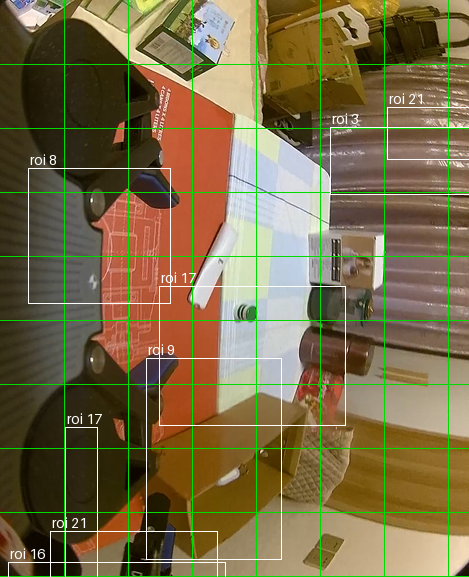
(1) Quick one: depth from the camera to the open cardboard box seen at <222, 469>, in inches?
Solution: 12.5 in
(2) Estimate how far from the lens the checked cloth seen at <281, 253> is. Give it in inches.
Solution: 23.3 in
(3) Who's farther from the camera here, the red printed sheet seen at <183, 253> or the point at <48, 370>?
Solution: the red printed sheet seen at <183, 253>
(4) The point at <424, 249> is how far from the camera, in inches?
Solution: 49.9 in
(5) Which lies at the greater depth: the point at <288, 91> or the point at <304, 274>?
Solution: the point at <288, 91>
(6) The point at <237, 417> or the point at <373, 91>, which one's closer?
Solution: the point at <237, 417>
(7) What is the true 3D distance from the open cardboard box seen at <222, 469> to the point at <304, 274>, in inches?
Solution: 19.9 in
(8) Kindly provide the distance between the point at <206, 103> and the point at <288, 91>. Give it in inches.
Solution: 32.3 in
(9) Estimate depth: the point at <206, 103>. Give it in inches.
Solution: 15.0 in
